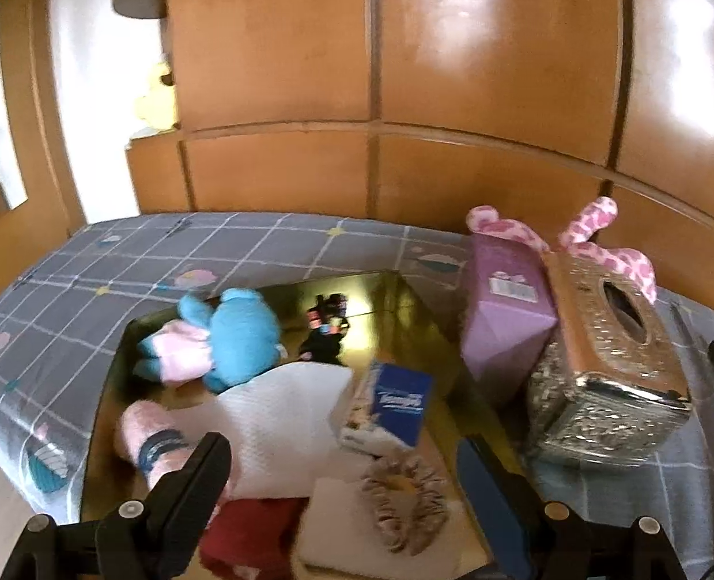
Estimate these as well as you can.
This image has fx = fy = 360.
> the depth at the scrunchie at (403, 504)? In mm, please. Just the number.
180
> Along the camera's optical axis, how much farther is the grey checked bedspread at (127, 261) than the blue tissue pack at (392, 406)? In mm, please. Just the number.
273
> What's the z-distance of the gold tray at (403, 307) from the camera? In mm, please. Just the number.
345
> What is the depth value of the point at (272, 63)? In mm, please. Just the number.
493
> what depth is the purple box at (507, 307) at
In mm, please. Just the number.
226
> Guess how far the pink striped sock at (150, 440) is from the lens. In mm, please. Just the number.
199
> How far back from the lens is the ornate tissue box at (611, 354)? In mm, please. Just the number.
184
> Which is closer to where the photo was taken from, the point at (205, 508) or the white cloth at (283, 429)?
point at (205, 508)
